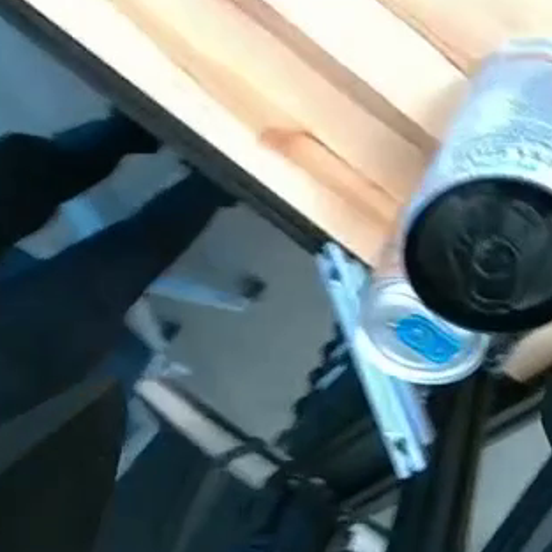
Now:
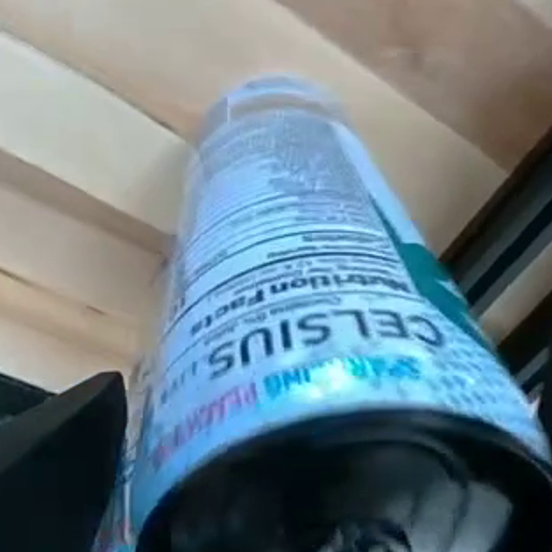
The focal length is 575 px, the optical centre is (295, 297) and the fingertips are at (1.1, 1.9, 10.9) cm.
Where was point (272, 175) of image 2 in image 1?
[511, 95]
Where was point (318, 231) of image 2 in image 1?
[519, 120]
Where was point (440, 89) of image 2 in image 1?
out of view
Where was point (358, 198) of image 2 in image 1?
[550, 111]
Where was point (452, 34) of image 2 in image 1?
out of view
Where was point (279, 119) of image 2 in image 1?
[530, 66]
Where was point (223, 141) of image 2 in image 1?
[490, 75]
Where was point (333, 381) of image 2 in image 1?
[501, 167]
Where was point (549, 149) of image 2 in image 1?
out of view
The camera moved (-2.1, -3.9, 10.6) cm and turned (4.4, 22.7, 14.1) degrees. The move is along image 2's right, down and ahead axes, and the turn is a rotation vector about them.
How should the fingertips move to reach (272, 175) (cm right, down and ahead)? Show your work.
Match in image 1: (511, 95)
Lens distortion: small
Corrected for the turn = (511, 95) rotated by (-4.4, -22.7, -14.1) degrees = (228, 136)
Parallax in x = 228 - 272 = -44 px
Pixels from centre = 228 - 295 = -67 px
Depth = (focal length · move right - pixels from centre · move ahead) / parallax = (575 · (-2.1) - (-67) · 10.6) / (-44) = (-1207.5 - (-710.2)) / (-44) = -497.3 / (-44) = 11.3 cm
Right of the camera = (x - centre x) · depth / focal length = (272 - 295) · 11.3 / 575 = -0.5 cm
Down from the camera = (y - centre y) · depth / focal length = (175 - 297) · 11.3 / 575 = -2.4 cm
Offset = (right, down, depth) - fingertips = (-0.5, -2.4, 11.3) - (1.1, 1.9, 10.9) = (-1.6, -4.3, 0.4) cm
If I closed now, would that point be between the fingertips? no
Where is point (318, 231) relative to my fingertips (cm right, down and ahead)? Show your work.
Match in image 1: (519, 120)
Lens distortion: too large to triangulate
Estimated depth ≈ 9.5 cm
Right of the camera = (x - centre x) · depth / focal length = (318 - 295) · 9.5 / 575 = 0.4 cm
Down from the camera = (y - centre y) · depth / focal length = (231 - 297) · 9.5 / 575 = -1.1 cm
Offset = (right, down, depth) - fingertips = (0.4, -1.1, 9.5) - (1.1, 1.9, 10.9) = (-0.7, -3.0, -1.4) cm
If I closed now, would that point be between the fingertips? no
